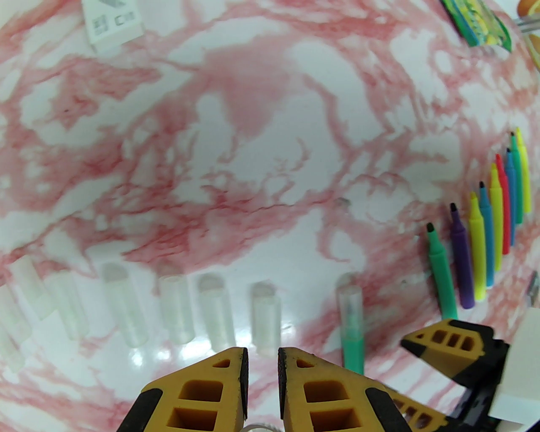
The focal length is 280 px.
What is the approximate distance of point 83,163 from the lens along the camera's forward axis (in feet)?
0.412

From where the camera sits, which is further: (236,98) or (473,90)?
(473,90)

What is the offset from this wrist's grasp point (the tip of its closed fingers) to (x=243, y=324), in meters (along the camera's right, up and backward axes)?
(-0.005, -0.017, -0.068)

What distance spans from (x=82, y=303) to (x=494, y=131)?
40.3 cm

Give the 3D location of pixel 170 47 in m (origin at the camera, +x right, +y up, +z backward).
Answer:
(-0.051, 0.095, -0.131)

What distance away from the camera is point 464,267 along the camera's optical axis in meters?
0.205

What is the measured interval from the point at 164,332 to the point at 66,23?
20.1 cm

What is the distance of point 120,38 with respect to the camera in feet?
0.379

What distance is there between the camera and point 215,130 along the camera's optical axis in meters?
0.144

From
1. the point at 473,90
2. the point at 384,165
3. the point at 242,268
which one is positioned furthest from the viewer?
the point at 473,90

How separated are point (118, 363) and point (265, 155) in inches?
5.97

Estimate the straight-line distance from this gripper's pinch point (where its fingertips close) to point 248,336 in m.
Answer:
0.074

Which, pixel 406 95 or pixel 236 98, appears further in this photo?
pixel 406 95

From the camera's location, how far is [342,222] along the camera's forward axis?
0.171 m

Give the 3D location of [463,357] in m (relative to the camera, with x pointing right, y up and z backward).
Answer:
(0.125, -0.086, -0.124)

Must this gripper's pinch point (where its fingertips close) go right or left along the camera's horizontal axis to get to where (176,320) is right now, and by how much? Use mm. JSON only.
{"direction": "left", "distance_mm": 43}

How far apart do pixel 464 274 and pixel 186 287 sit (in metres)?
0.235

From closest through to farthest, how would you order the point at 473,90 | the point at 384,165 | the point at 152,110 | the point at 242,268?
the point at 152,110 → the point at 242,268 → the point at 384,165 → the point at 473,90

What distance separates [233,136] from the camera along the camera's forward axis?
14.7 centimetres

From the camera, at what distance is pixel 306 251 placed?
166 mm

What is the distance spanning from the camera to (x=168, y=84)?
5.28 inches

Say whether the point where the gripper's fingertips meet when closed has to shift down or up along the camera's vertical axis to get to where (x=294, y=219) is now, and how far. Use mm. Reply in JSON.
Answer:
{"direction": "up", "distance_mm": 45}

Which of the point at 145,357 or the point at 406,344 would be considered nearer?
the point at 145,357

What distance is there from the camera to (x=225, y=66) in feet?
0.464

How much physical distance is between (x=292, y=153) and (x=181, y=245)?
79 mm

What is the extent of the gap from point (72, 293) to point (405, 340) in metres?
0.214

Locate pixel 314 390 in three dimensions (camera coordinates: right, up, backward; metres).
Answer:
(0.015, -0.049, -0.069)
